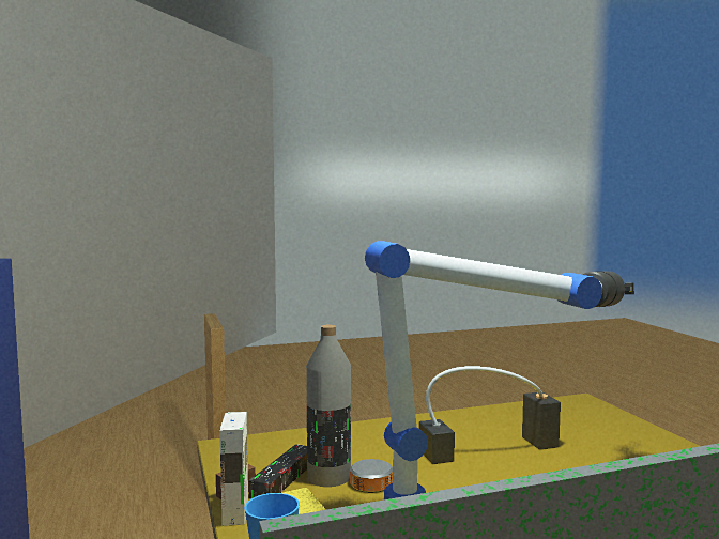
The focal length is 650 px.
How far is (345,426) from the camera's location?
1.28 metres

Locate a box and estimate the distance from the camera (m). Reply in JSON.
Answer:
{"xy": [233, 467], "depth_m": 1.129}

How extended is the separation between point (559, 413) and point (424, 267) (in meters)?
0.58

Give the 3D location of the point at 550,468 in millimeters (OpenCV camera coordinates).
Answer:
(400, 418, 1350)

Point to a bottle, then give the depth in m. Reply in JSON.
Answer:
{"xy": [329, 412], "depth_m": 1.264}

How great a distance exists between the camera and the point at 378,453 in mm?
1439

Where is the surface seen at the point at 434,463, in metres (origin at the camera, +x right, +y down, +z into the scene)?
(0.160, 0.412, 1.379)

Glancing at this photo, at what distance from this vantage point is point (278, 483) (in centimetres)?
125.0

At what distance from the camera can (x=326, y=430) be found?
1268mm

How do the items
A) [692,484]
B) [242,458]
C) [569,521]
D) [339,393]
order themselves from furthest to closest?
[339,393], [242,458], [692,484], [569,521]

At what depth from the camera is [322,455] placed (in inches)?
50.22

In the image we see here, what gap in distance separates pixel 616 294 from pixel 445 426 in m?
0.46

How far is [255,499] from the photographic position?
1.03 m

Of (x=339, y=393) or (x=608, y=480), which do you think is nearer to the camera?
(x=608, y=480)

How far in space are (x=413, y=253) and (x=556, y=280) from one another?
0.26 m

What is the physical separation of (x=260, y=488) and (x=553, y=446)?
0.66m

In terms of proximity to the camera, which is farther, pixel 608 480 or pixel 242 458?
pixel 242 458

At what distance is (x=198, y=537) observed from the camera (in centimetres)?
256.7

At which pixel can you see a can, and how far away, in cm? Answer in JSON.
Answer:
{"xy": [370, 475], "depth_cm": 125.1}

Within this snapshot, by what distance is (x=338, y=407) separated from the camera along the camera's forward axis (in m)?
1.27
